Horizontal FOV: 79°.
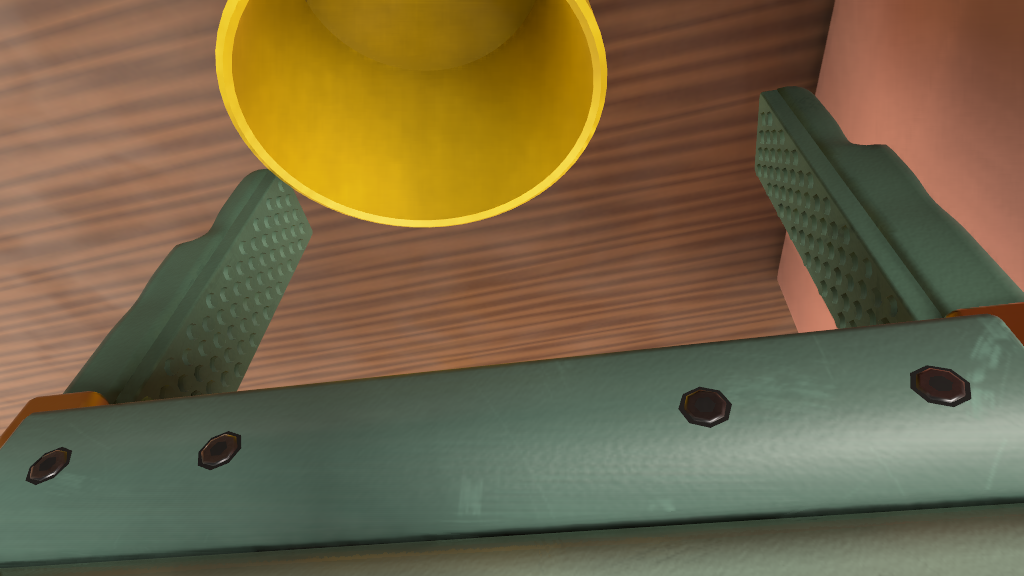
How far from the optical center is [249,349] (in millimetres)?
128

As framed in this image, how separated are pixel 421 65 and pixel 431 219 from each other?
0.051m

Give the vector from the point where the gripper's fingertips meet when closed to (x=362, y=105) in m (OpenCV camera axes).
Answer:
(-0.038, -0.016, 0.005)

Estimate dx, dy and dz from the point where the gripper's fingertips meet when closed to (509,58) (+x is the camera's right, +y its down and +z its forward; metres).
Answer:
(-0.002, -0.030, 0.010)

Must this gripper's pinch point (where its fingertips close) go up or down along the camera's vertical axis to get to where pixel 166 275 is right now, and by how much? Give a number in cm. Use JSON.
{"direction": "down", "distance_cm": 2.6}

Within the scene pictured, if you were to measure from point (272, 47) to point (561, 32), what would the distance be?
62 mm

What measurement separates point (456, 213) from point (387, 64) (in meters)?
0.053

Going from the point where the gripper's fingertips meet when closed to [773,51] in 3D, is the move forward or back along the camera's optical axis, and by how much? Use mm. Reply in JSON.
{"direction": "forward", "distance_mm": 35}

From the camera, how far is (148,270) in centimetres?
24.3

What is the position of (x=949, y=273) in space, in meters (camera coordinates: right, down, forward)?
(0.058, -0.002, 0.083)

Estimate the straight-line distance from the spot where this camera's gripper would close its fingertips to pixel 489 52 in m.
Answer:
0.039

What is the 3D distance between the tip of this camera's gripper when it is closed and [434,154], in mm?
21

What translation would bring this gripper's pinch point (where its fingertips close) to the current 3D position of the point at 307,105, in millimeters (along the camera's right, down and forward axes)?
(-47, -12, -10)

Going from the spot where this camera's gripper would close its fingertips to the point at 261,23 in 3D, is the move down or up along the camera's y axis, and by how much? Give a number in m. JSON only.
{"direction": "up", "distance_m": 0.024}

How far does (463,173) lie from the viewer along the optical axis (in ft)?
0.491

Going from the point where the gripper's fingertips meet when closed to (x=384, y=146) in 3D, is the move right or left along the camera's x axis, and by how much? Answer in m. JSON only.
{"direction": "left", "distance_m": 0.032}

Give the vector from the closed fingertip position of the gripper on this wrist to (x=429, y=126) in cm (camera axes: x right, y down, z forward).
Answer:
(-2.2, -1.2, 0.9)

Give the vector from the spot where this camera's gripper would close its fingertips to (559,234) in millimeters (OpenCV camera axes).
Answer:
(18, 8, 97)

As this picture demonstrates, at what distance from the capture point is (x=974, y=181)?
0.405ft

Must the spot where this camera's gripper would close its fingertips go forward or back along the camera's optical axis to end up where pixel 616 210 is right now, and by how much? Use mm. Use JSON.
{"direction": "forward", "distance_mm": 88}
